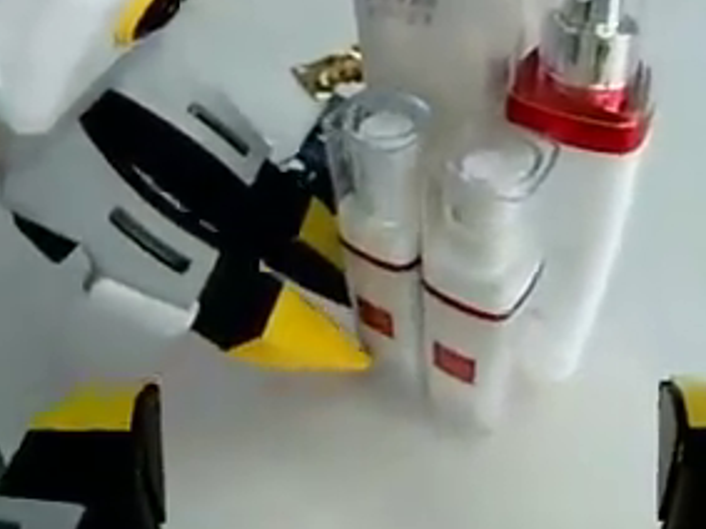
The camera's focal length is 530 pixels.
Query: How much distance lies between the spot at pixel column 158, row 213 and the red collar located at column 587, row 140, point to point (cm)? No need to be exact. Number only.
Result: 12
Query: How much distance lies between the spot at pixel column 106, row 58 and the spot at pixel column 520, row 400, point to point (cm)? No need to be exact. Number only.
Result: 19
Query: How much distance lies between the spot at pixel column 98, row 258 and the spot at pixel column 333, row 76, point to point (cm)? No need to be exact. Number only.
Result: 31
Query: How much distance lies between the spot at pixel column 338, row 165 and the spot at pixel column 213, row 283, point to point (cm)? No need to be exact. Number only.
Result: 5
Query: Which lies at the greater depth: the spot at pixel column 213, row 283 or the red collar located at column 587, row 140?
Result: spot at pixel column 213, row 283
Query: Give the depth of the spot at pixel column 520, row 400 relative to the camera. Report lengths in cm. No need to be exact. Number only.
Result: 20
